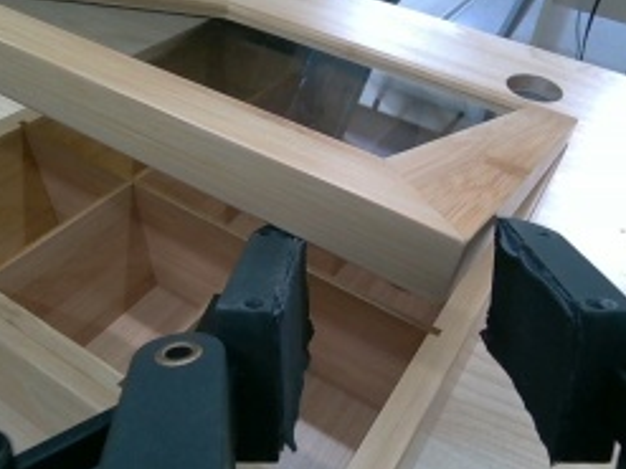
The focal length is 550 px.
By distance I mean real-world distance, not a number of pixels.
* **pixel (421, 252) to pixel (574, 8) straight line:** 172.3 centimetres
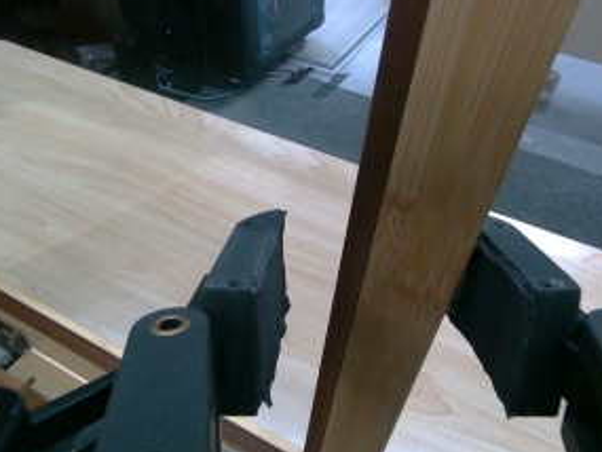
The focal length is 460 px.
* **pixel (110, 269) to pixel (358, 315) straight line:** 29.5 centimetres
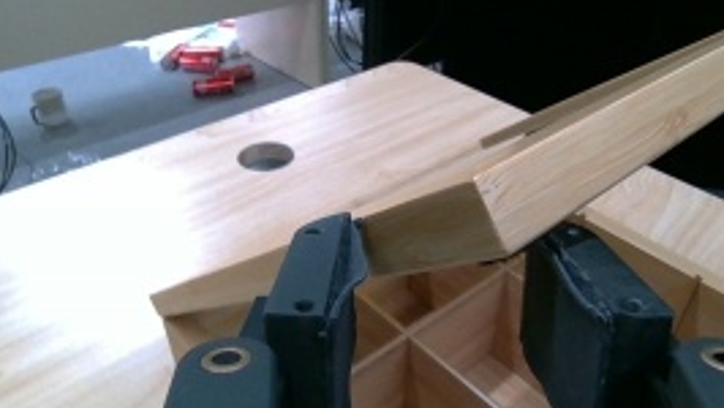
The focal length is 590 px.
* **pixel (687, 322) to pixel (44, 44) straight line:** 163.7 centimetres
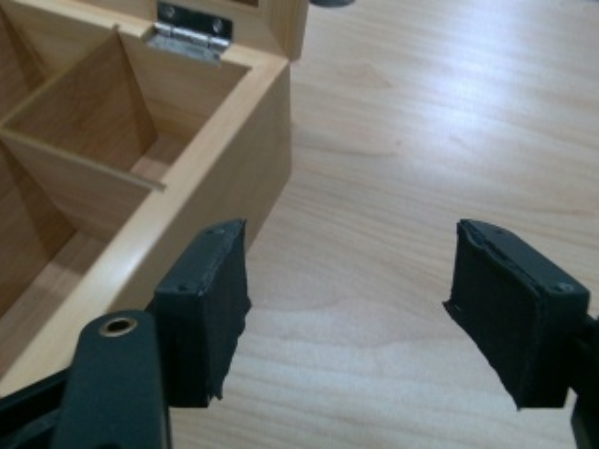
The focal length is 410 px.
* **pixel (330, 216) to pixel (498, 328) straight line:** 14.3 centimetres
